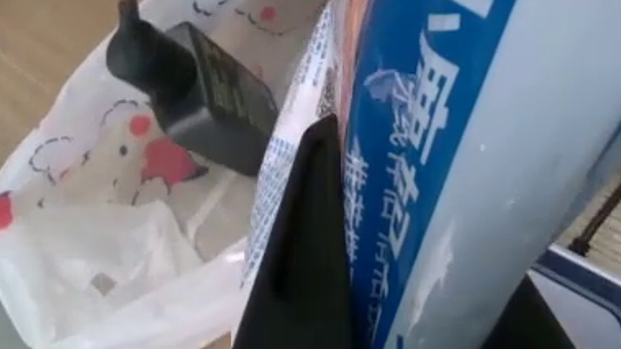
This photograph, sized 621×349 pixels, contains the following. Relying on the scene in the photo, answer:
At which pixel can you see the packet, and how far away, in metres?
[536, 122], 0.051 metres

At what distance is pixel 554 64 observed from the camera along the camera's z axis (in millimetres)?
49

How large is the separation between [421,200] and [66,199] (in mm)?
340

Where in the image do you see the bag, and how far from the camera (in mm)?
(112, 226), 353 mm

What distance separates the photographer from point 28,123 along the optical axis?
47.0 centimetres

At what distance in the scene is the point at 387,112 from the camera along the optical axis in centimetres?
7.1

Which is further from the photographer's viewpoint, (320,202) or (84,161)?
(84,161)

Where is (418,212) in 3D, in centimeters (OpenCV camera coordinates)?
(1.3, 0.4, 6.3)

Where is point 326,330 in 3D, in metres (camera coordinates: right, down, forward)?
(0.002, 0.021, 0.073)

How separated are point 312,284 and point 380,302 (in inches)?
0.48

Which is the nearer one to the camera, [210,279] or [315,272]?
[315,272]

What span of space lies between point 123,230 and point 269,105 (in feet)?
0.412

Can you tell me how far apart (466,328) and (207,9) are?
0.285 meters

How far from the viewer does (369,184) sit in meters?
0.075

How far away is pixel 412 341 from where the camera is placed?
67 mm

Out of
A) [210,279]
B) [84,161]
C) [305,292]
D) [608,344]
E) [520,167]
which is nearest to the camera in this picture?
[520,167]

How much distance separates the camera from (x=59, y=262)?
32.0cm

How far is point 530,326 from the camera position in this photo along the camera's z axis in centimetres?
7.6

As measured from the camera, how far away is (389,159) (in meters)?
0.070
